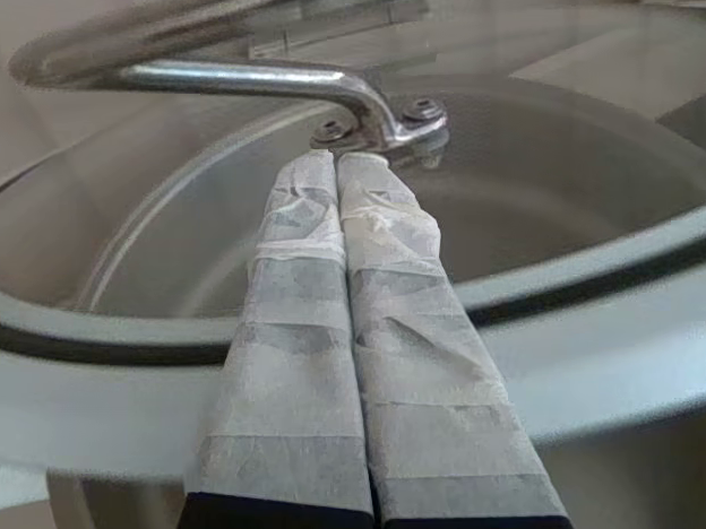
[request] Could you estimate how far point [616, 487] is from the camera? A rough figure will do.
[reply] 0.36 m
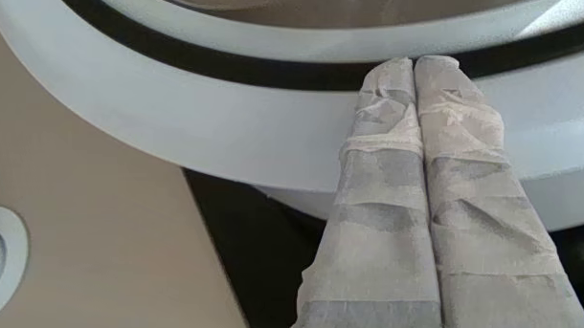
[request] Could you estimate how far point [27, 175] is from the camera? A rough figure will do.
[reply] 0.32 m
